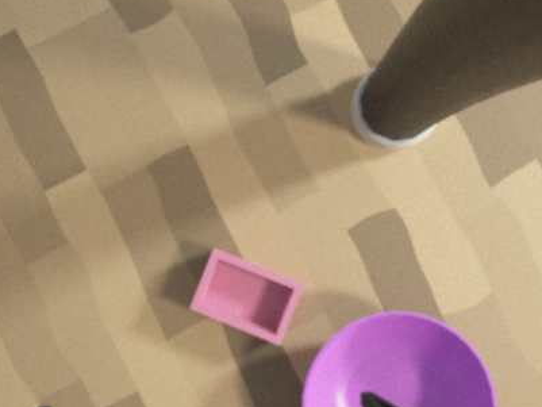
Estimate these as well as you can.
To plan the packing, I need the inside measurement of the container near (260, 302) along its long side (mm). 82 mm
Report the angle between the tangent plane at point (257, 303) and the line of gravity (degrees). 90 degrees
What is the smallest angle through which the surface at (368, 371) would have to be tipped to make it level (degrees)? 0 degrees
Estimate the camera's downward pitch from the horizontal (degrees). 83 degrees
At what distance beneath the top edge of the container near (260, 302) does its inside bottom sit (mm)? 23 mm
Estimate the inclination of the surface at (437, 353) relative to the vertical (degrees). 44 degrees
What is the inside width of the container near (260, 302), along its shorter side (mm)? 50 mm
